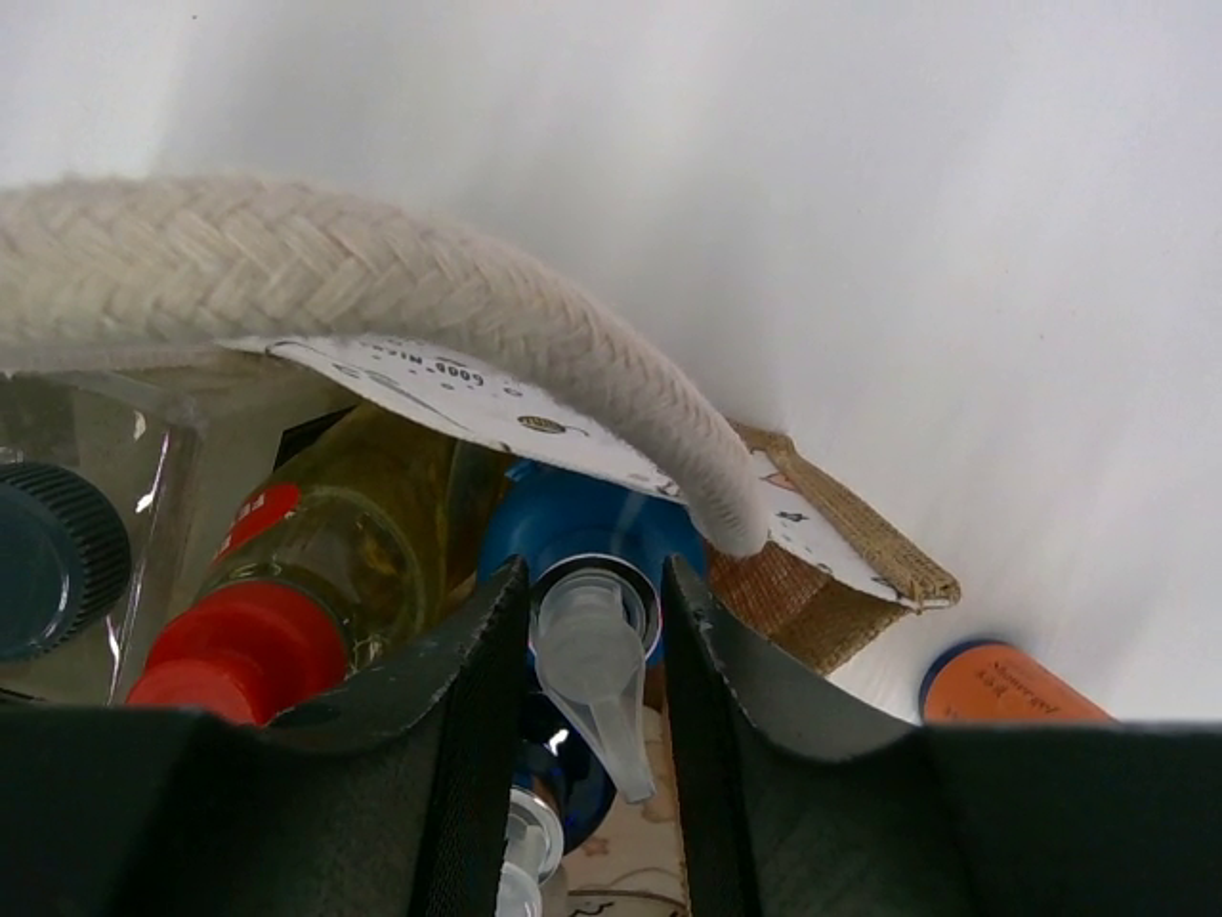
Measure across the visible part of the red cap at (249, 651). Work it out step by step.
Real size: about 2.9 cm
Opposite edges: (159, 636), (345, 667)
Apparent size = sqrt((345 - 159)^2 + (667 - 636)^2) = 189 px
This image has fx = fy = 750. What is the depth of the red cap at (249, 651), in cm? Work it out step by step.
Depth = focal length * real size / apparent size = 750 * 2.9 / 189 = 11.5 cm
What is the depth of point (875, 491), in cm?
31.9
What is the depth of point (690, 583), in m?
0.125
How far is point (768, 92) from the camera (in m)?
0.289
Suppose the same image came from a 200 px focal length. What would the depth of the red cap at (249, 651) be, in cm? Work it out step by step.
Depth = focal length * real size / apparent size = 200 * 2.9 / 189 = 3.1 cm
